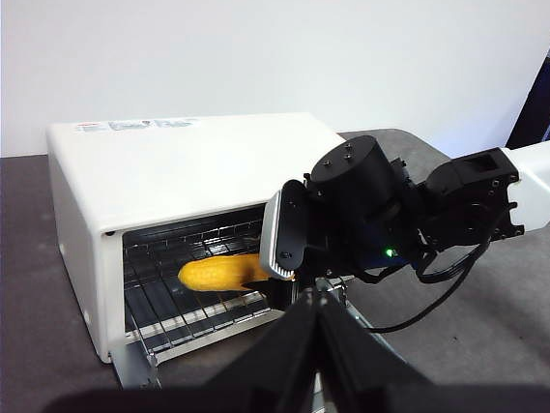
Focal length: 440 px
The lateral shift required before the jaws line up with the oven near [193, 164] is five inches left.
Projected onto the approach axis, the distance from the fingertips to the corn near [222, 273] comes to ten inches.
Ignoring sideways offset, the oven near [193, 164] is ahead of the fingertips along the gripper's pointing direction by fourteen inches.
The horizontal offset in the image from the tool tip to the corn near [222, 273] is four inches left.
